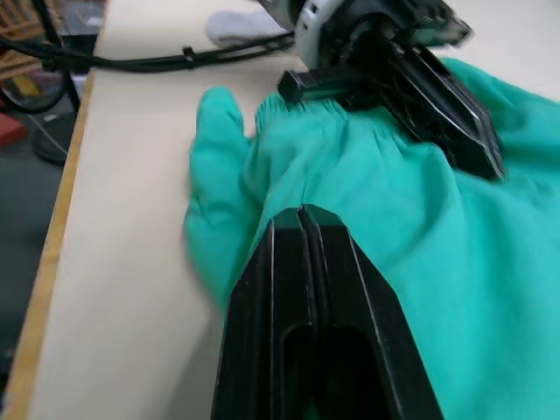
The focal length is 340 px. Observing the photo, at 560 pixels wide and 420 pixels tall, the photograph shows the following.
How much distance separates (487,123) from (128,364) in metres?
0.164

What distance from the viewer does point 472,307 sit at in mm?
96

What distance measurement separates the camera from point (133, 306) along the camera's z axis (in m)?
0.126

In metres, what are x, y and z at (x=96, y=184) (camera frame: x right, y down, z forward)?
(-0.092, -0.011, 0.174)

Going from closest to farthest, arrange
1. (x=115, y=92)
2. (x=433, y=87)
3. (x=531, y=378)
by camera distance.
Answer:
(x=531, y=378), (x=433, y=87), (x=115, y=92)

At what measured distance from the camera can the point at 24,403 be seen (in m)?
0.103

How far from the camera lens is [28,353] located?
4.49 inches

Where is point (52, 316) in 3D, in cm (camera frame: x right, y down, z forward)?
(-8.1, 4.0, 12.3)

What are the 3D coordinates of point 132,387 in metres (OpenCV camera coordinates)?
(-0.046, 0.057, 0.106)

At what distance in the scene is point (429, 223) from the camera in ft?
0.378

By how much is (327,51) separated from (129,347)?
0.156 metres

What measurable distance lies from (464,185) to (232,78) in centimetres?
19.3

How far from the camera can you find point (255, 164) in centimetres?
14.5

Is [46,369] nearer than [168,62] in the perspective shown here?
Yes

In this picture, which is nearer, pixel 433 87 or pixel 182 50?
pixel 433 87

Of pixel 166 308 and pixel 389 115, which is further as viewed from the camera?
pixel 389 115

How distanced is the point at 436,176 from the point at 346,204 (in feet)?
0.140

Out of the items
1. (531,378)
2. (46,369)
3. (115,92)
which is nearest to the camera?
(531,378)

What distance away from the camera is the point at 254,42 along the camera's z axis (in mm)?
296

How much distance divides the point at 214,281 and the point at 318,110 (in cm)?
8.8

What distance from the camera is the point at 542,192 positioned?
5.37 inches

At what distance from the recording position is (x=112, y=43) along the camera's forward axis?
30.1 cm
